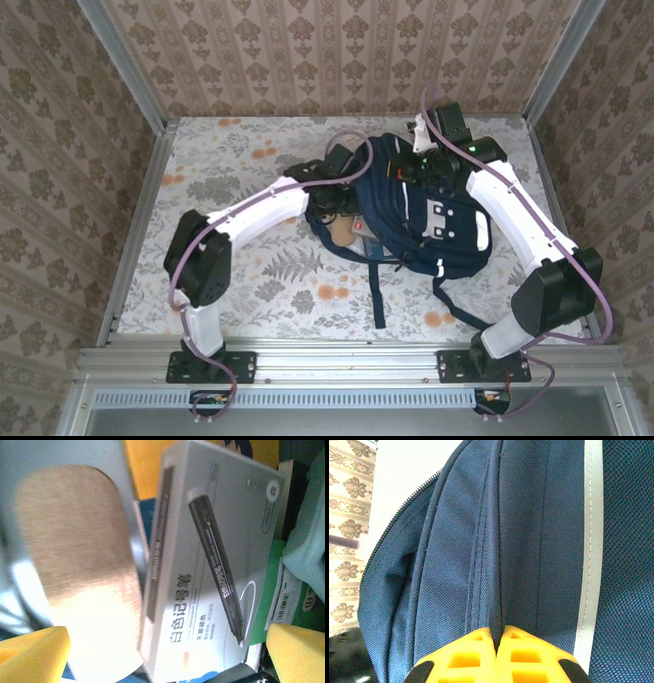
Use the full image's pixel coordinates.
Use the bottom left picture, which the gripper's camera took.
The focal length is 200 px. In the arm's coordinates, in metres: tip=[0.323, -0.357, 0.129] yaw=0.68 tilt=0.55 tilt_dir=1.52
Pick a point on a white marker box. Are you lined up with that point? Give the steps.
White marker box: pixel (213, 566)
Spot straight below the gripper: (144, 610)
Gap right in the picture ≈ 0.037 m
Gap up in the picture ≈ 0.029 m
Picture right, in the arm's axes = (cos(yaw), sin(yaw)) = (cos(0.68), sin(0.68)) = (0.778, 0.629)
Picture up, in the arm's axes = (-sin(yaw), cos(yaw)) = (-0.629, 0.778)
Move = gap right · picture right + gap up · picture up = 0.037 · (0.778, 0.629) + 0.029 · (-0.629, 0.778) = (0.011, 0.046) m
Goal = tip + move = (0.323, -0.357) + (0.011, 0.046) = (0.334, -0.311) m
Length of the move = √(0.011² + 0.046²) = 0.047 m
Lined up (within 0.02 m)? 0.047 ≥ 0.02, so no
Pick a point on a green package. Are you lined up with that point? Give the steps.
Green package: pixel (277, 586)
Spot straight below the gripper: (144, 610)
Gap right in the picture ≈ 0.114 m
Gap up in the picture ≈ 0.007 m
Picture right, in the arm's axes = (cos(yaw), sin(yaw)) = (cos(0.68), sin(0.68)) = (0.778, 0.629)
Picture up, in the arm's axes = (-sin(yaw), cos(yaw)) = (-0.629, 0.778)
Move = gap right · picture right + gap up · picture up = 0.114 · (0.778, 0.629) + 0.007 · (-0.629, 0.778) = (0.084, 0.077) m
Goal = tip + move = (0.323, -0.357) + (0.084, 0.077) = (0.407, -0.280) m
Length of the move = √(0.084² + 0.077²) = 0.114 m
Lined up (within 0.02 m)? 0.114 ≥ 0.02, so no
